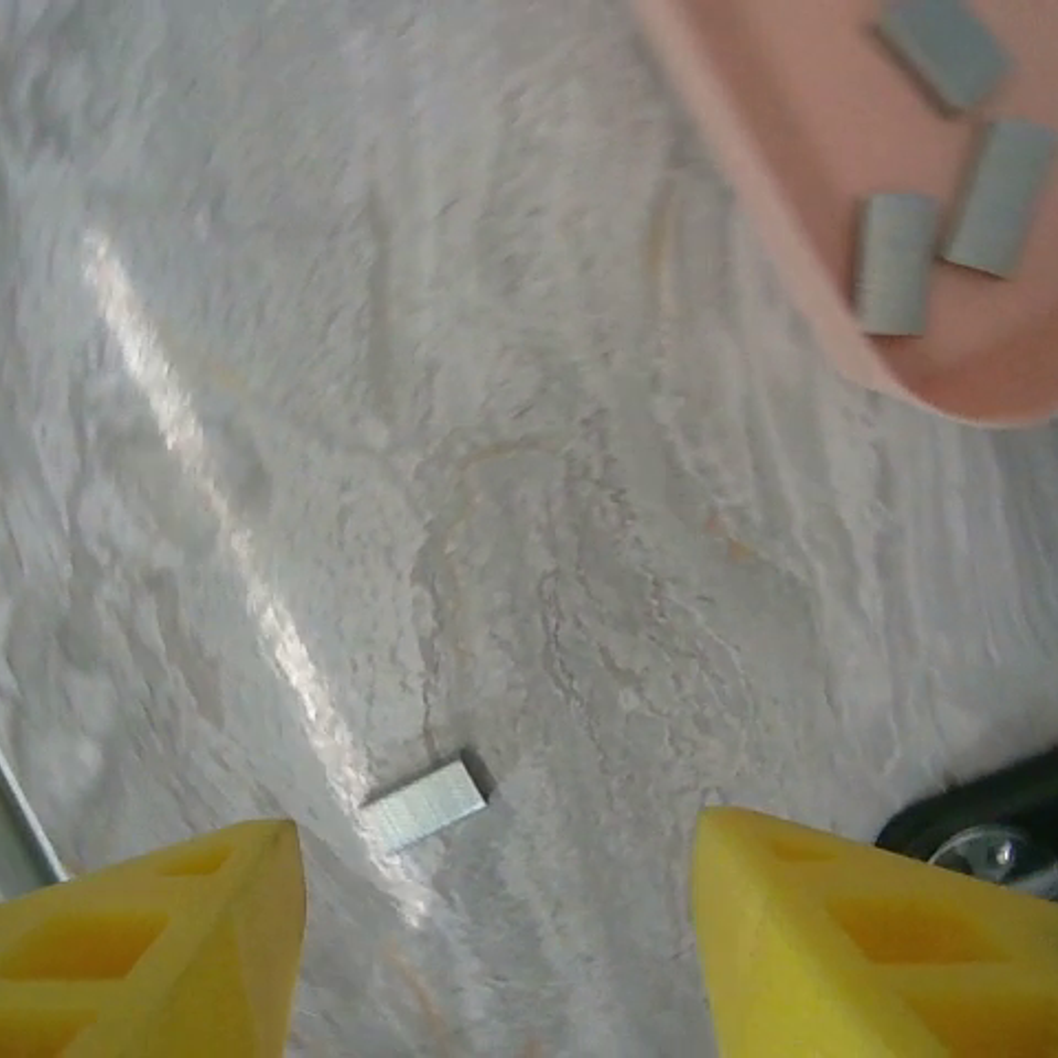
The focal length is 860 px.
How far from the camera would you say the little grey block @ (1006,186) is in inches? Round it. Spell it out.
six inches

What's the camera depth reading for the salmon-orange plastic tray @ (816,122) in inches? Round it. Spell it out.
six inches

